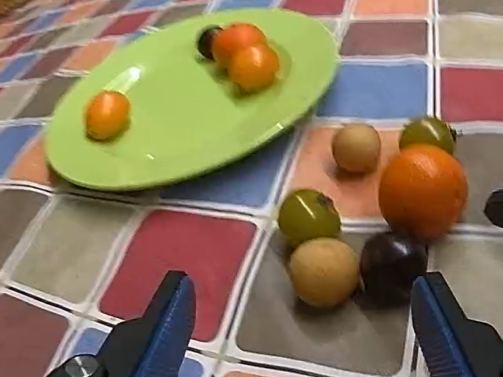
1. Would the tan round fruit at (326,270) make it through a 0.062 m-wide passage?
yes
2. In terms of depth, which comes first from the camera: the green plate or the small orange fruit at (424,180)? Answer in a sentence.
The small orange fruit is closer to the camera.
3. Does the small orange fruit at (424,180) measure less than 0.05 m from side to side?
yes
